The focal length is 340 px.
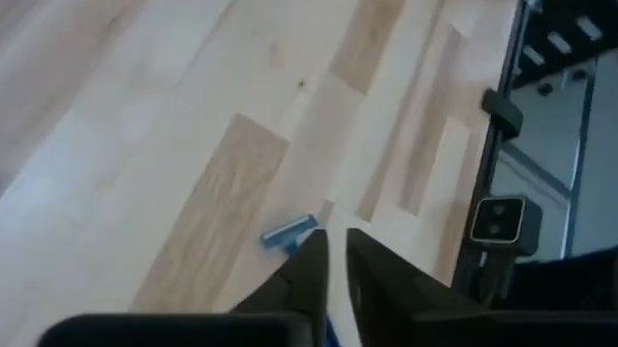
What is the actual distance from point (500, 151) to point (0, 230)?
468 mm

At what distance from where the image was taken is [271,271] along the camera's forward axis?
0.238m

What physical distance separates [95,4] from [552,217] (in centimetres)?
207.2

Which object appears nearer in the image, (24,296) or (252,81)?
(24,296)

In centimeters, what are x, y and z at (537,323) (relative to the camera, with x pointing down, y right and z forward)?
(1.6, 2.4, 3.5)

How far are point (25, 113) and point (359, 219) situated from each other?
0.764ft

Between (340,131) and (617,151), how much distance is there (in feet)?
8.629

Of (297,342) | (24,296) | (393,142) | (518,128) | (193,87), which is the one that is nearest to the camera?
(297,342)

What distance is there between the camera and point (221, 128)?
0.792 ft

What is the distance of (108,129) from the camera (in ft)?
0.691

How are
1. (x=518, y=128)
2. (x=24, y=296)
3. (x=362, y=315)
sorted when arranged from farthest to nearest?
(x=518, y=128), (x=24, y=296), (x=362, y=315)

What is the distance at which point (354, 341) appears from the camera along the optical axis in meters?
0.256

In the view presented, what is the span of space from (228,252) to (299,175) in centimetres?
7.8

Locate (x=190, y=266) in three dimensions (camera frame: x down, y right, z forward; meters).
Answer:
(0.060, -0.077, 0.216)

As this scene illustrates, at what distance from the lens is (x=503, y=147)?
41.3 cm

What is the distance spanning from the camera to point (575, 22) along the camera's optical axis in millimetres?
521

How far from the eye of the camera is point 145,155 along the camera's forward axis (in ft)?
0.711

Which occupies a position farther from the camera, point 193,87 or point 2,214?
point 193,87

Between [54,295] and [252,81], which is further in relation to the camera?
[252,81]

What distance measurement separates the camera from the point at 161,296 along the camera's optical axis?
20.6 cm

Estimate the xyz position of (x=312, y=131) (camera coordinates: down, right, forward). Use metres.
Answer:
(-0.033, 0.002, 0.272)

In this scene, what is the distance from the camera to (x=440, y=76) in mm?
347

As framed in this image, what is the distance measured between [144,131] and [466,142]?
297 mm
